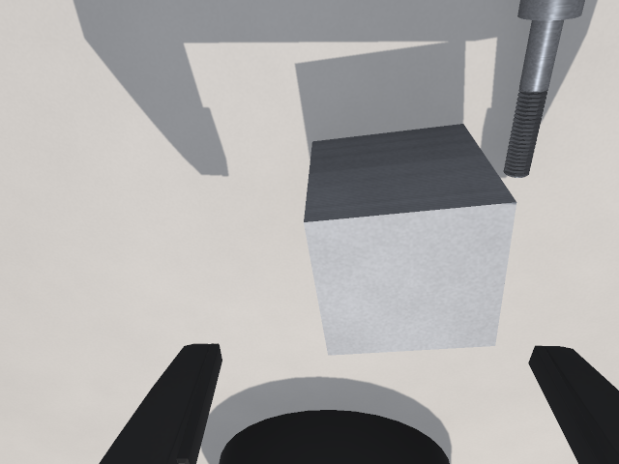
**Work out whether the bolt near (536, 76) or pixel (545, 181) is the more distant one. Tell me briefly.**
Farther: pixel (545, 181)

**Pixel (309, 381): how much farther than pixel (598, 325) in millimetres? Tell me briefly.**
The gap is 25 mm.

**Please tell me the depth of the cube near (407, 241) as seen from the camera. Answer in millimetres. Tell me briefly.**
I'd say 80 mm.

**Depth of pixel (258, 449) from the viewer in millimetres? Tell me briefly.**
Estimated at 173 mm.

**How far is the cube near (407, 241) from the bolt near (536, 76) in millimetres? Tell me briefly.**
Close to 46 mm.

